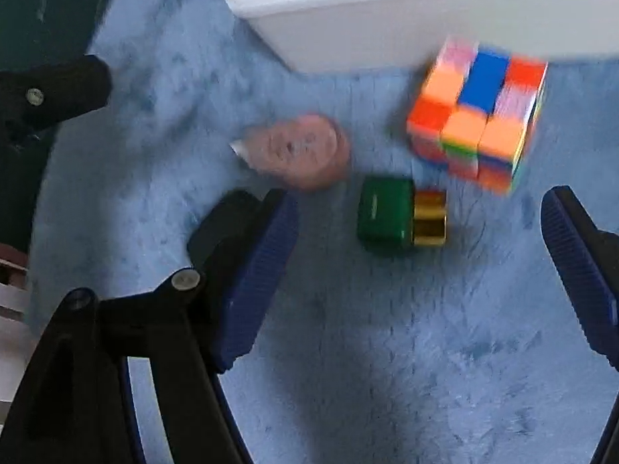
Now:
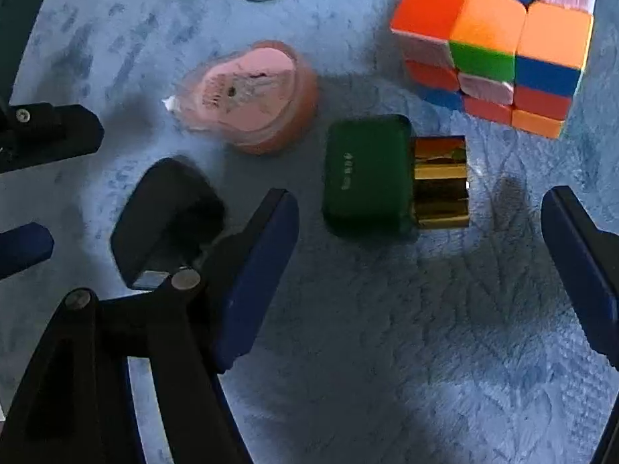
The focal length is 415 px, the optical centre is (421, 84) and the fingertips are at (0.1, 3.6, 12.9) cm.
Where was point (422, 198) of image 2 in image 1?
[417, 226]
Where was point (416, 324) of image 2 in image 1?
[407, 308]
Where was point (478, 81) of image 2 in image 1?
[456, 157]
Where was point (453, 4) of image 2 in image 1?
[445, 110]
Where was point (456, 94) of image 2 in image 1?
[443, 162]
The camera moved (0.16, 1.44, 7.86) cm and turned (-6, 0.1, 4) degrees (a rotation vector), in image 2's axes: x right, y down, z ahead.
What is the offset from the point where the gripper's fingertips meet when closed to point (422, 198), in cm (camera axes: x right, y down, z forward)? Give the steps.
In image 1: (417, 226)
Lens distortion: too large to triangulate
Depth ≈ 11.3 cm
Right of the camera = (x − centre x) × depth ÷ focal length = (422 − 421) × 11.3 ÷ 415 = 0.0 cm
Down from the camera = (y − centre y) × depth ÷ focal length = (198 − 84) × 11.3 ÷ 415 = 3.1 cm
Offset = (right, down, depth) − fingertips = (0.0, 3.1, 11.3) − (0.1, 3.6, 12.9) = (-0.1, -0.5, -1.6) cm
Between the fingers? yes
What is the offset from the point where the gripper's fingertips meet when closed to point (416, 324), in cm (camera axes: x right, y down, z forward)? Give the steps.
In image 1: (407, 308)
Lens distortion: too large to triangulate
Depth ≈ 12.1 cm
Right of the camera ≈ -0.2 cm
Down from the camera ≈ 8.0 cm
Offset = (right, down, depth) − fingertips = (-0.2, 8.0, 12.1) − (0.1, 3.6, 12.9) = (-0.3, 4.4, -0.8) cm
Between the fingers? no
